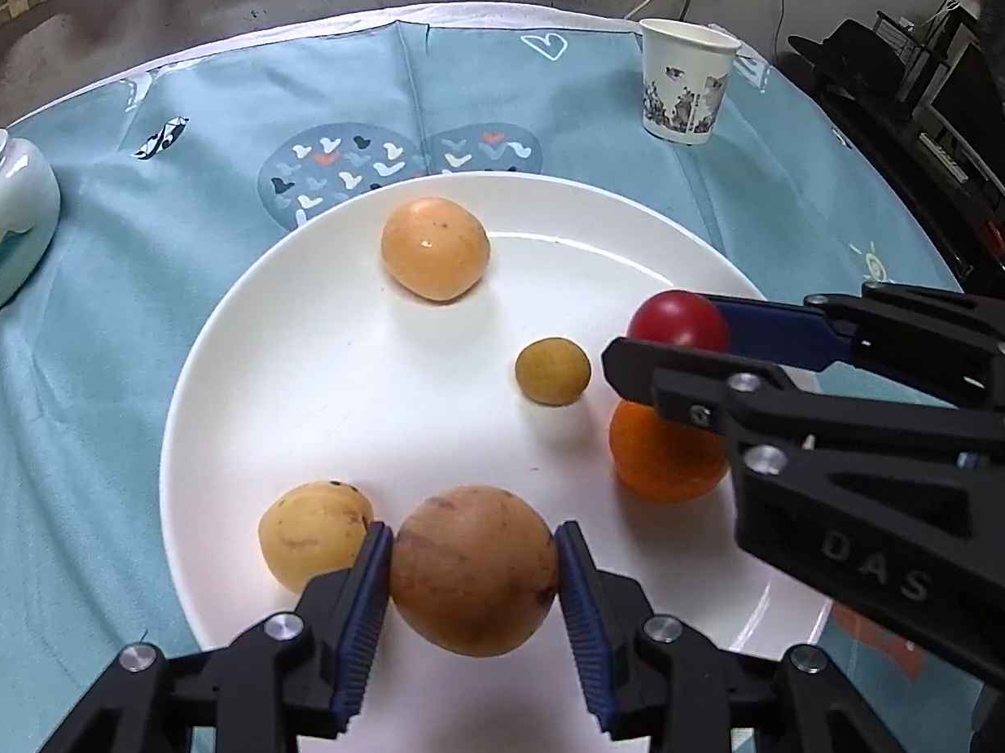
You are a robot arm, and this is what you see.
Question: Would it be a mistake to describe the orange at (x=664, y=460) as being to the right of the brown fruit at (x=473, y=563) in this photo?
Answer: no

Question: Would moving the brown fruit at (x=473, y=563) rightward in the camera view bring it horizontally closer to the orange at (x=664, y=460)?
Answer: yes

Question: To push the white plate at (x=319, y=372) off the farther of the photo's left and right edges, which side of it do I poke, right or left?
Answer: left

